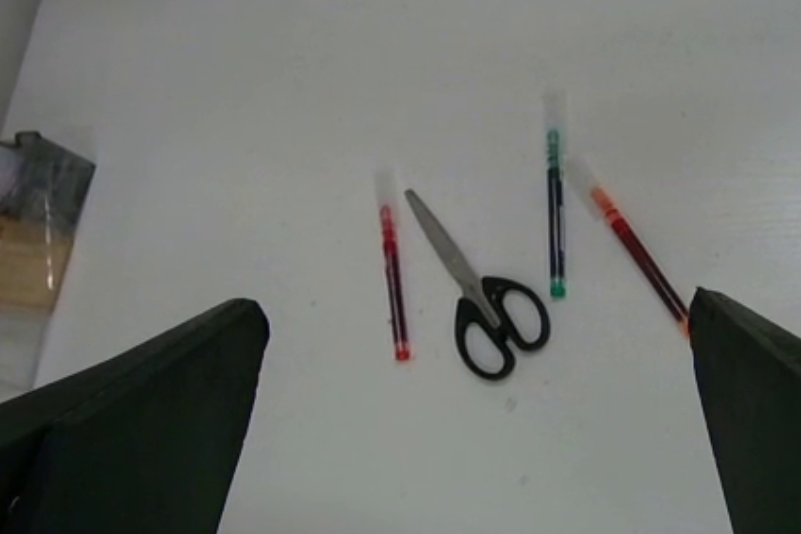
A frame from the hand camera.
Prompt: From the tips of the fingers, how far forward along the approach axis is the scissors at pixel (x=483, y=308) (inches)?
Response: 7.2 in

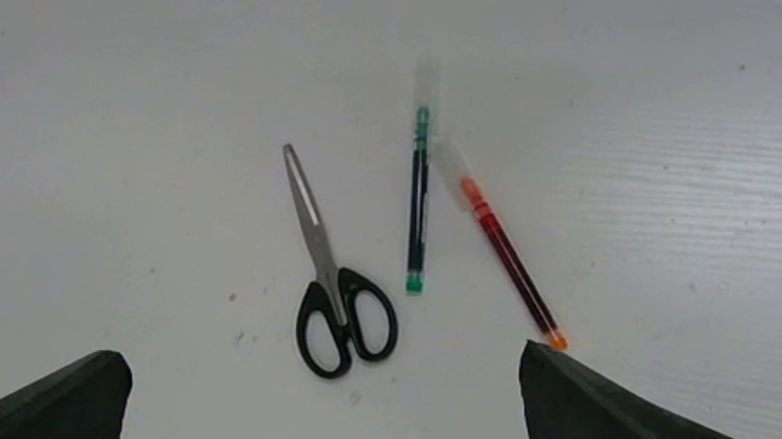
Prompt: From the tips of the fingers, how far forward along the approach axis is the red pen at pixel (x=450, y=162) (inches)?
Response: 9.1 in

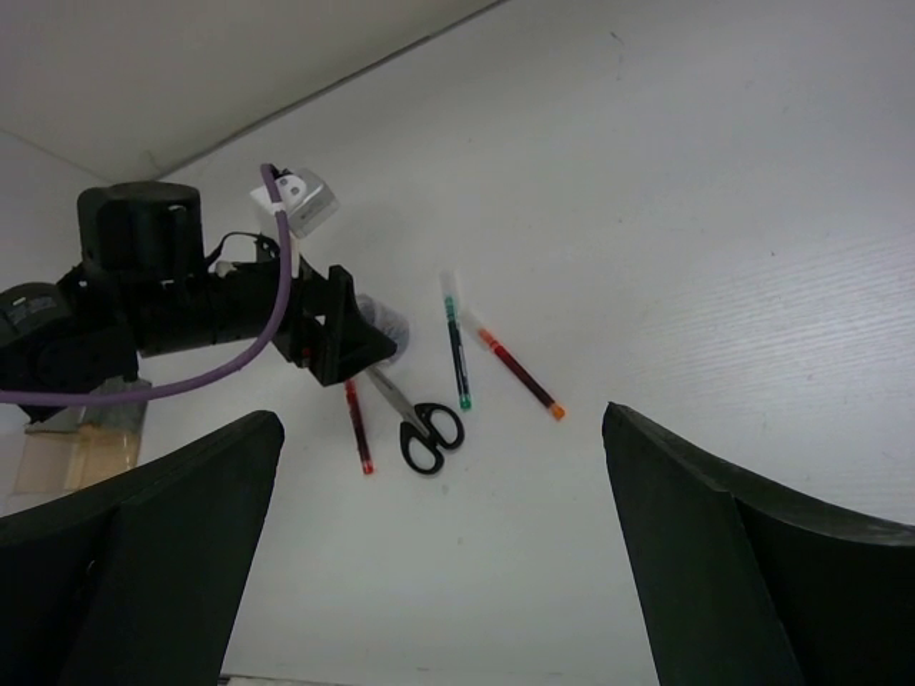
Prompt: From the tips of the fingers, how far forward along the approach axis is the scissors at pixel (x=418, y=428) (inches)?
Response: 7.7 in

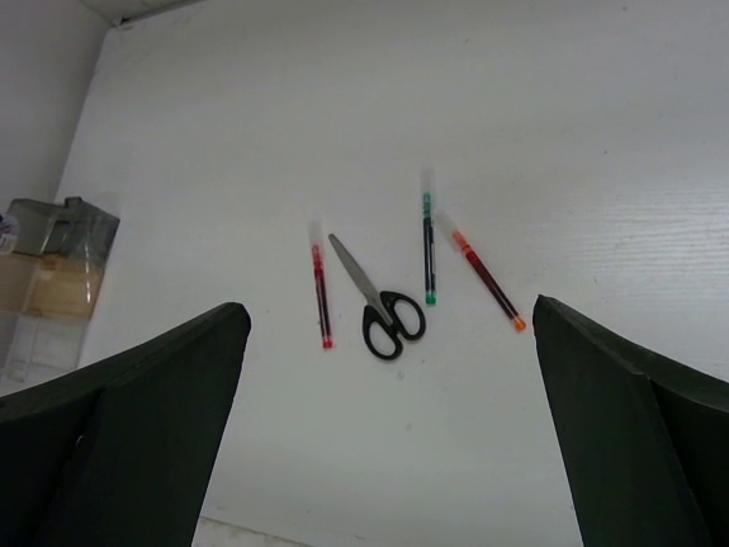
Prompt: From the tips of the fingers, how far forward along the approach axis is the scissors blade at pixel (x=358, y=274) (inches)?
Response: 8.9 in

